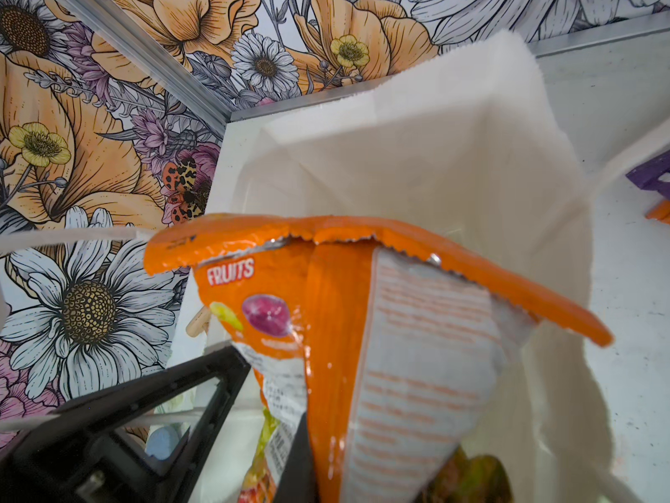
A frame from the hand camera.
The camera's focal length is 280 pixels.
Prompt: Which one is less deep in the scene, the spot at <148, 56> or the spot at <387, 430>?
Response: The spot at <387, 430> is nearer.

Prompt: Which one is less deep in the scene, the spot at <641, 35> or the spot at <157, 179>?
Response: The spot at <641, 35> is nearer.

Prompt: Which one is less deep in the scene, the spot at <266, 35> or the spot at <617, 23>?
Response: The spot at <617, 23> is nearer.

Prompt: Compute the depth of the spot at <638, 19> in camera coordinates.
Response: The camera is 34.8 centimeters from the spot at <638, 19>.

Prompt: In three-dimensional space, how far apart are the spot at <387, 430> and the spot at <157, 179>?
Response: 66.4 centimeters

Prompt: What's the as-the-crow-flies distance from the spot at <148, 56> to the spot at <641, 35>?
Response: I get 72.8 centimeters.

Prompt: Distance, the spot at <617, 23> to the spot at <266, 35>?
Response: Approximately 47.4 centimeters.

